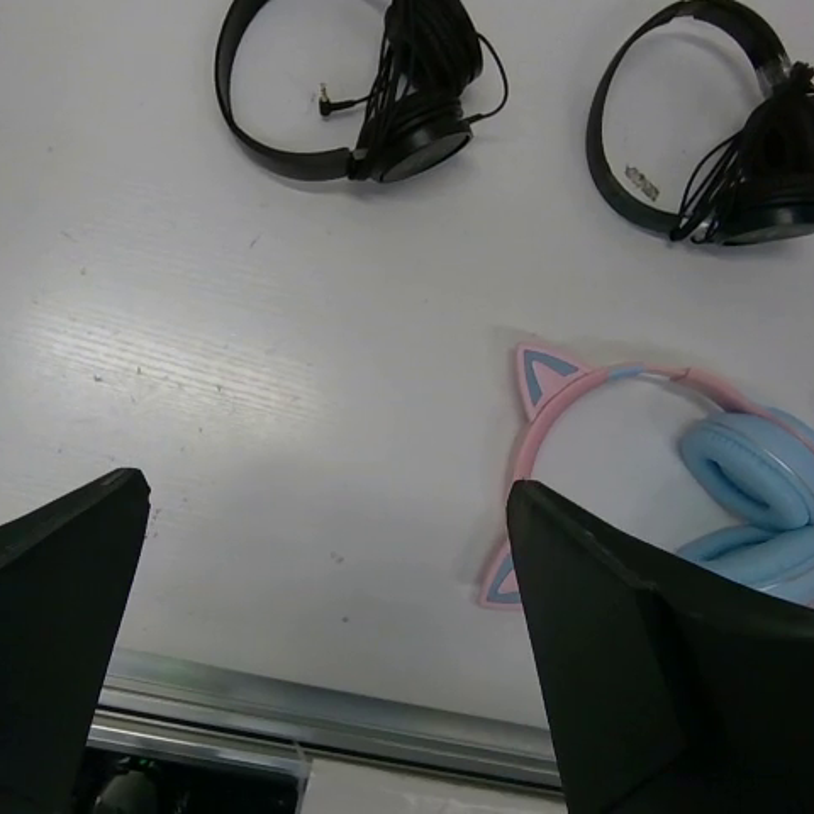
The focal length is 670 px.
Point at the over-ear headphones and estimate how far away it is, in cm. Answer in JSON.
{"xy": [760, 462], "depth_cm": 39.6}
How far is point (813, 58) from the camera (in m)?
0.490
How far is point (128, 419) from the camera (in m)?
0.419
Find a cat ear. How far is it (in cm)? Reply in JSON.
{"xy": [548, 372], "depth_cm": 44.8}
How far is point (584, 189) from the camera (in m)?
0.463
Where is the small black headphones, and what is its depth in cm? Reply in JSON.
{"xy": [767, 187], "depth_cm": 41.6}
